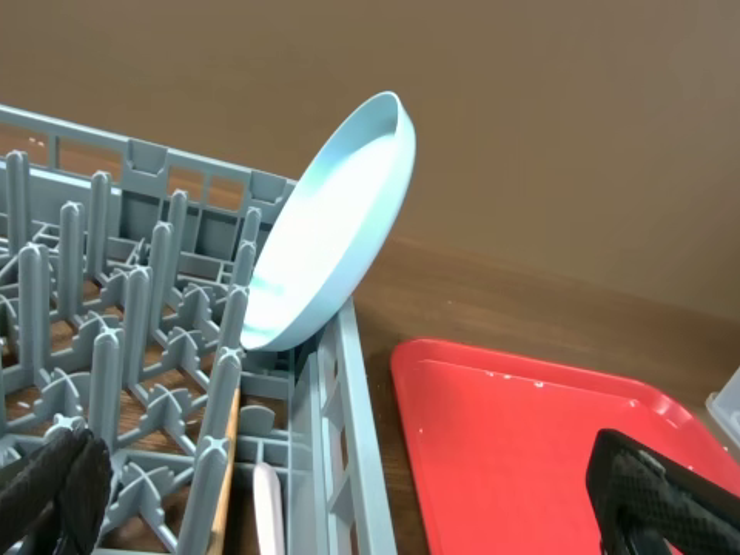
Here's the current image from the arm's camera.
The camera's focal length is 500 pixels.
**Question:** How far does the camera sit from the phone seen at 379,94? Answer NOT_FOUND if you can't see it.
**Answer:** NOT_FOUND

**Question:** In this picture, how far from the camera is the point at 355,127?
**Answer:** 34.0 cm.

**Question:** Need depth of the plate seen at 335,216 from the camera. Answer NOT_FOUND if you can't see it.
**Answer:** 34.4 cm.

